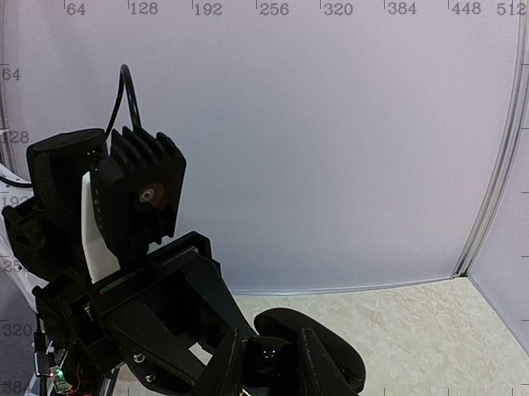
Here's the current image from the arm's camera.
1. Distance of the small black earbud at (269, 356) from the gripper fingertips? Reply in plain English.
About 1.1 cm from the small black earbud at (269, 356).
